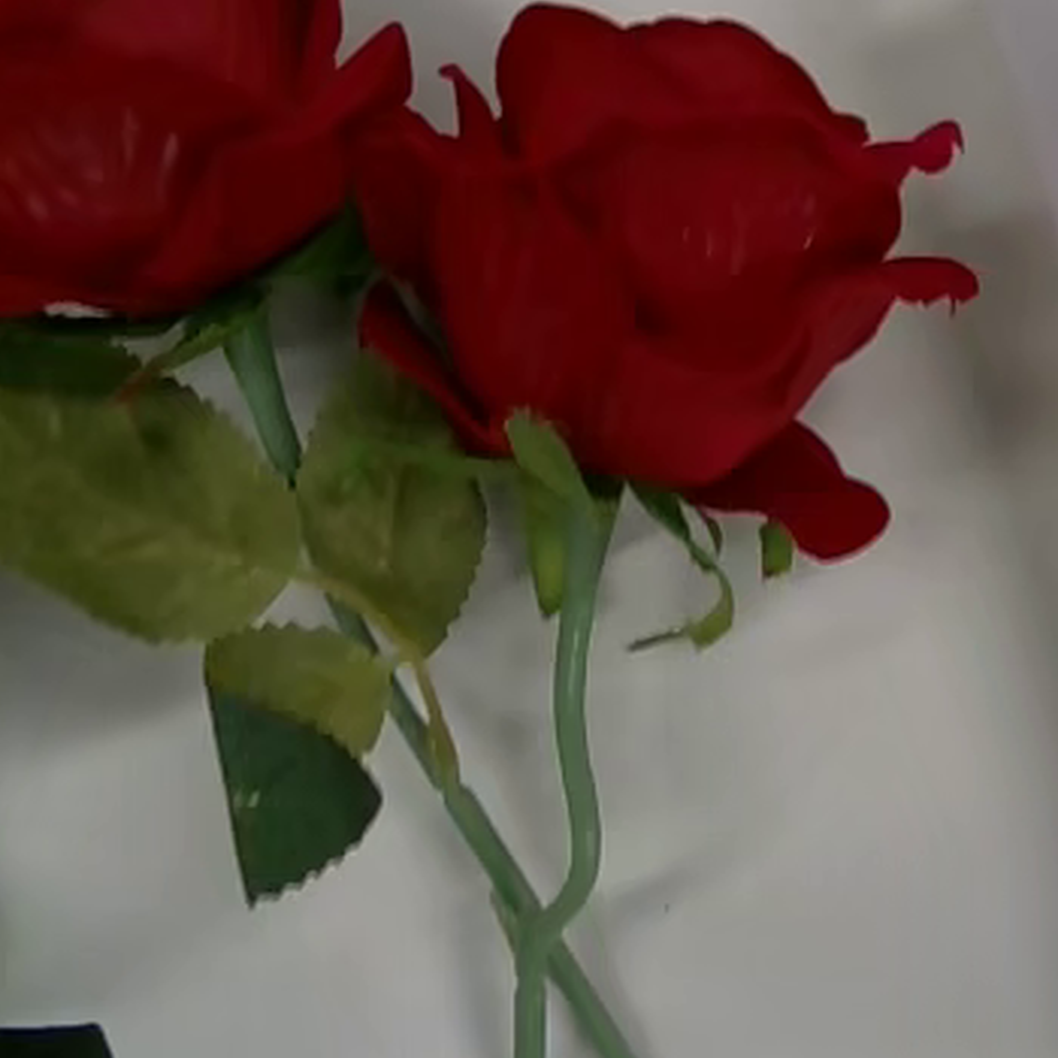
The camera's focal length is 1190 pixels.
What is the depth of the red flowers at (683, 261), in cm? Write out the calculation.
Physical size: about 7.1 cm
Edges: (360, 157), (881, 326)
Size in pixels = sqrt((881 - 360)^2 + (326 - 157)^2) = 548 px
Depth = focal length * physical size / size in pixels = 1190 * 7.1 / 548 = 15.4 cm
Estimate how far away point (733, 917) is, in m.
0.217
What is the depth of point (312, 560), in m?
0.181
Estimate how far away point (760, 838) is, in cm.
21.6
